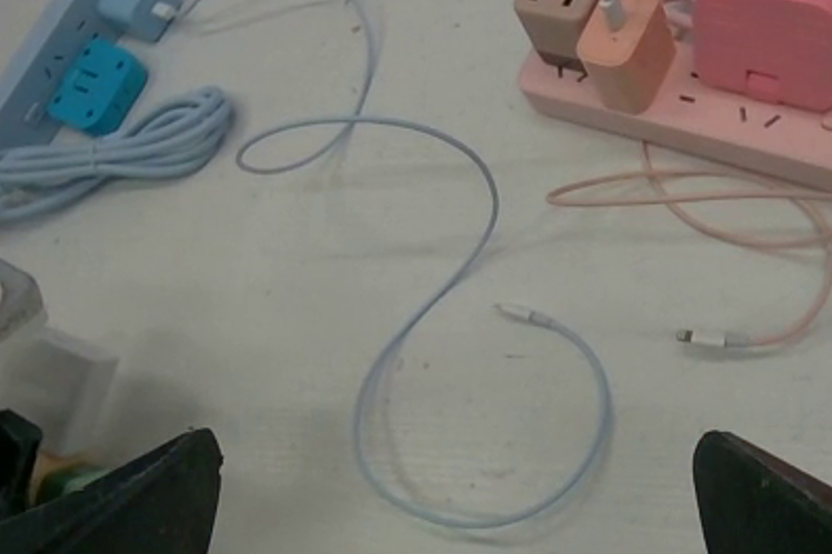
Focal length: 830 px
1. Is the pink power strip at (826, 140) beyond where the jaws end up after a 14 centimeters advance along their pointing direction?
yes
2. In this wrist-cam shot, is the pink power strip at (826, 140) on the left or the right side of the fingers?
right
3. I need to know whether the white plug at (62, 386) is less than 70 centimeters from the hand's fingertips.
yes
